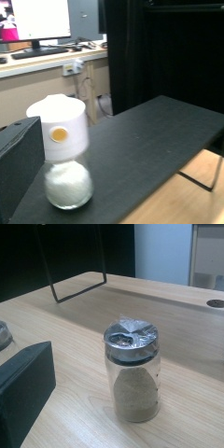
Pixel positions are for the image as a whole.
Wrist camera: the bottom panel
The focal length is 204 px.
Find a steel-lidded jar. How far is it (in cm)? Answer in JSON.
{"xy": [132, 370], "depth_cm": 22.7}
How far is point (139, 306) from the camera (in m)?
0.59
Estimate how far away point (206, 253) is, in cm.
161.4
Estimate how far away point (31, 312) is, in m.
0.63
